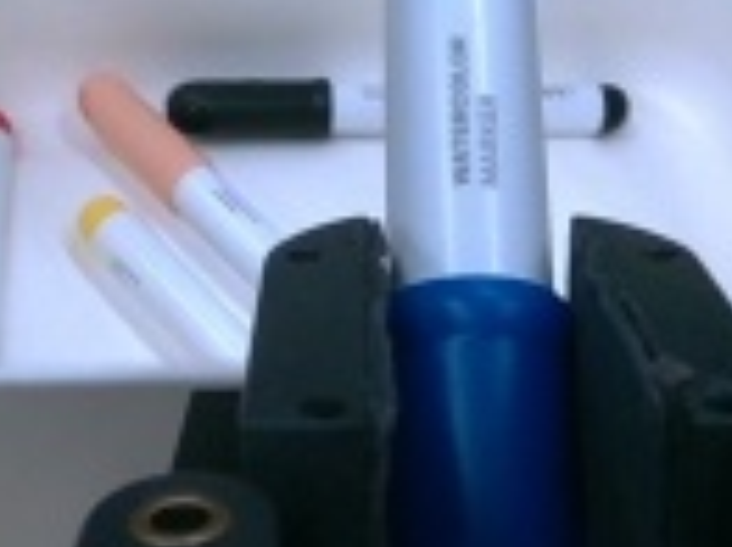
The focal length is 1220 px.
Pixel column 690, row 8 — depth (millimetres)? around 348 millimetres
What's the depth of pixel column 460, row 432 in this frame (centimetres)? around 9.5 centimetres
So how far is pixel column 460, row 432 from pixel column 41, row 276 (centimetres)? around 24.8 centimetres
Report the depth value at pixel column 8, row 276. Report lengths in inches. around 12.7 inches
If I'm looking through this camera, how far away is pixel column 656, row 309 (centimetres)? around 8.7 centimetres
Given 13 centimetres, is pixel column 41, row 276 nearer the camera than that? no
